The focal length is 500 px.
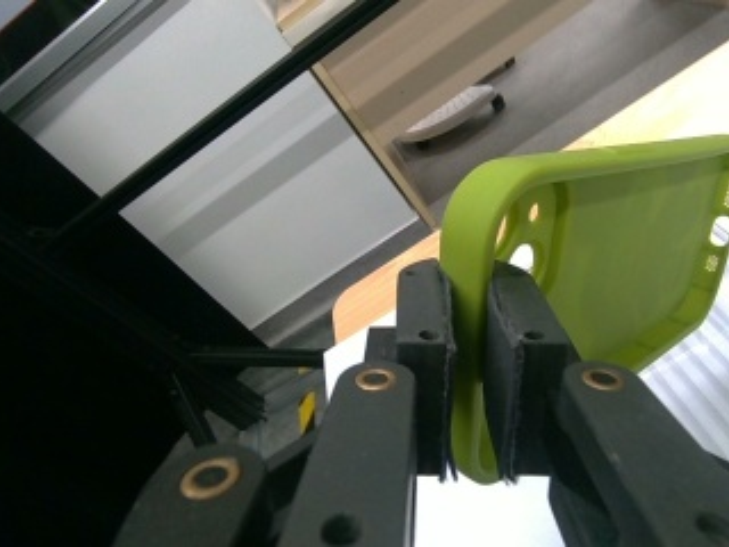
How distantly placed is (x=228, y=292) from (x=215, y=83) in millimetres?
637

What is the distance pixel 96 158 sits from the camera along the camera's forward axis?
1.310m

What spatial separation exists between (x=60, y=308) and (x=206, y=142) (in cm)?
51.7

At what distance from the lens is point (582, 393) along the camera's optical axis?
0.064 metres

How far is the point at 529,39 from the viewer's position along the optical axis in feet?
4.281

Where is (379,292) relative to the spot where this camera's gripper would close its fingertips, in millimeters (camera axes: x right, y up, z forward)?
(-5, -11, 364)

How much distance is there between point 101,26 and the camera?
45.02 inches

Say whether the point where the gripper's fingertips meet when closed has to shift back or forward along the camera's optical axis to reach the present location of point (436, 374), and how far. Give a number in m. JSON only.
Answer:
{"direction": "back", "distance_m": 0.035}

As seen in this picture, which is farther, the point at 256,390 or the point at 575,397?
the point at 256,390

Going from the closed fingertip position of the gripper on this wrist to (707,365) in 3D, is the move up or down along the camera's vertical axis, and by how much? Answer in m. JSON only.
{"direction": "down", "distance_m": 0.040}

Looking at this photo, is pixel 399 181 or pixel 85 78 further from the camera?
pixel 399 181

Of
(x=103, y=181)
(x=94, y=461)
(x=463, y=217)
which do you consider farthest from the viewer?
(x=103, y=181)

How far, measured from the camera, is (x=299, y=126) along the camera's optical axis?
1325 mm

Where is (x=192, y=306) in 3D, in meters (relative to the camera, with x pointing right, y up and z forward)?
(-0.437, -0.085, 1.314)

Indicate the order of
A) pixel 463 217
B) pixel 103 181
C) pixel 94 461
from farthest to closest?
1. pixel 103 181
2. pixel 94 461
3. pixel 463 217

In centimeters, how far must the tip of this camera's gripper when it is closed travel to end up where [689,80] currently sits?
43.1

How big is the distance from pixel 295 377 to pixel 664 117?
1306 mm

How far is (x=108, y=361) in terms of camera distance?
50.09 inches

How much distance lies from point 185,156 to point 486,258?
105.6 centimetres

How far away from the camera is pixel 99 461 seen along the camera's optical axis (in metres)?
1.205

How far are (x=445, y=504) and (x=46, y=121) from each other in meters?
1.350

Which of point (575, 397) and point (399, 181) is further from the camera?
point (399, 181)

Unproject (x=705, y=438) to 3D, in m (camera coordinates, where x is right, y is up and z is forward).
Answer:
(0.159, -0.077, 0.215)

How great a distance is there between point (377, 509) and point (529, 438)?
0.036 metres

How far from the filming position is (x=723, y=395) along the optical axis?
0.221m

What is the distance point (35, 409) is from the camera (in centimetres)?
113.9

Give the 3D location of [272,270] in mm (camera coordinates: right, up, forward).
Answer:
(-282, 11, 1571)
